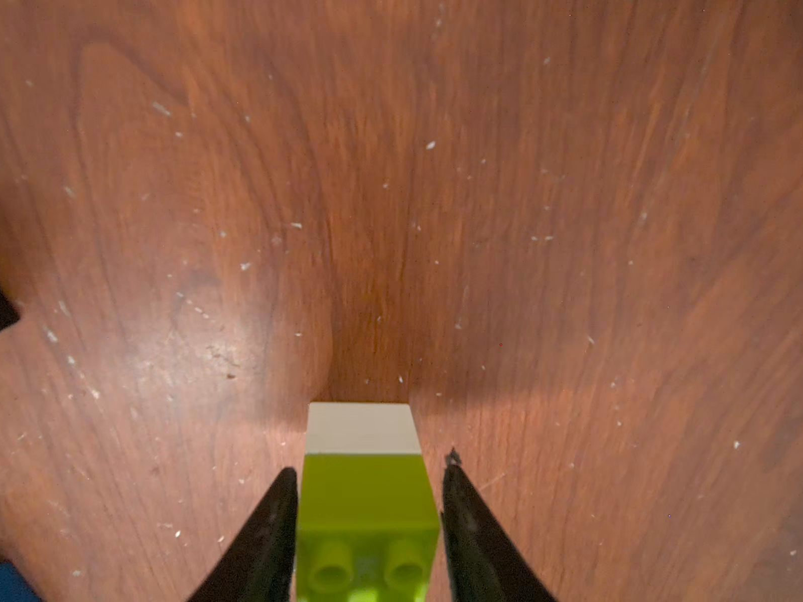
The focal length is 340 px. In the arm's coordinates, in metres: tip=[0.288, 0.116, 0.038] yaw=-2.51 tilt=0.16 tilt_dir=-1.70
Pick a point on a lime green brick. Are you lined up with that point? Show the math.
Lime green brick: pixel (366, 489)
Spot straight below the gripper: (382, 490)
Offset right in the picture ~ -0.006 m
Offset up in the picture ~ 0.013 m
Picture right, in the arm's axes = (cos(yaw), sin(yaw)) = (cos(-2.51), sin(-2.51)) = (-0.807, -0.590)
Picture up, in the arm's axes = (-sin(yaw), cos(yaw)) = (0.590, -0.807)
Move = offset right * picture right + offset up * picture up = -0.006 * (-0.807, -0.590) + 0.013 * (0.590, -0.807) = (0.013, -0.007) m
New position = tip + move = (0.288, 0.116) + (0.013, -0.007) = (0.301, 0.109) m
Length of the move = sqrt(0.013**2 + (-0.007)**2) = 0.015 m
Lined up (within 0.02 m)? 0.015 < 0.02, so yes
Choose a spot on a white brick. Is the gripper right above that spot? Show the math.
White brick: pixel (361, 427)
Spot straight below the gripper: (382, 490)
Offset right in the picture ~ -0.005 m
Offset up in the picture ~ 0.011 m
Picture right, in the arm's axes = (cos(yaw), sin(yaw)) = (cos(-2.51), sin(-2.51)) = (-0.807, -0.590)
Picture up, in the arm's axes = (-sin(yaw), cos(yaw)) = (0.590, -0.807)
Move = offset right * picture right + offset up * picture up = -0.005 * (-0.807, -0.590) + 0.011 * (0.590, -0.807) = (0.011, -0.006) m
New position = tip + move = (0.288, 0.116) + (0.011, -0.006) = (0.299, 0.110) m
Length of the move = sqrt(0.011**2 + (-0.006)**2) = 0.013 m
Lined up (within 0.02 m)? 0.013 < 0.02, so yes
